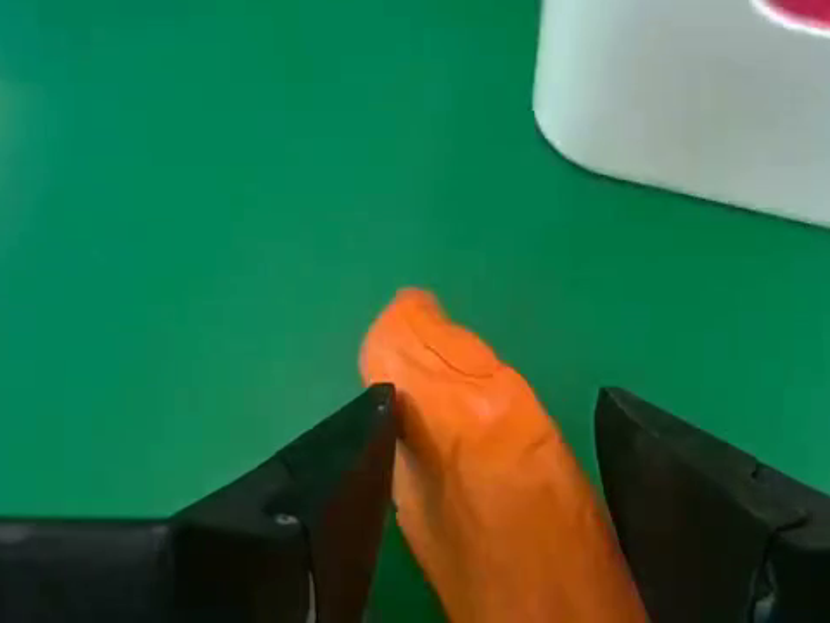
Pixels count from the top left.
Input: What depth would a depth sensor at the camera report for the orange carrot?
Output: approximately 3.9 inches
